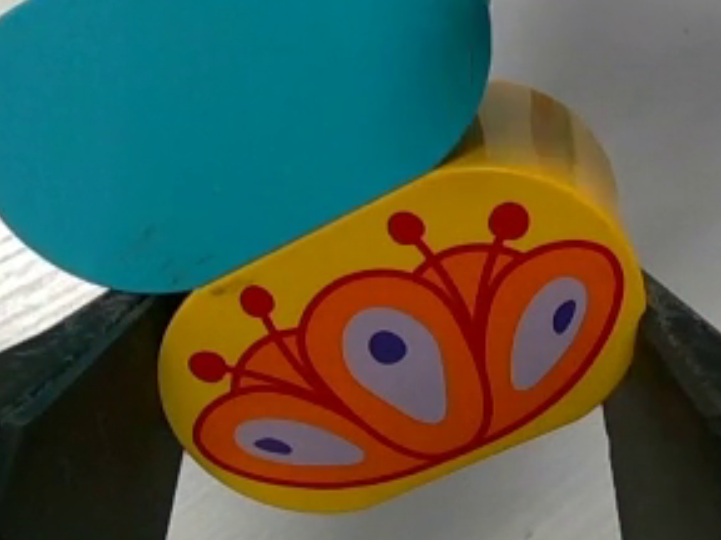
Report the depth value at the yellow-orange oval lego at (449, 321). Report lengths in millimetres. The depth is 121 mm.
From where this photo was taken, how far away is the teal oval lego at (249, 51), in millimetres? Approximately 105 mm.
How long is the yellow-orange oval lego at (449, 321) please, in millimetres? 65 mm.
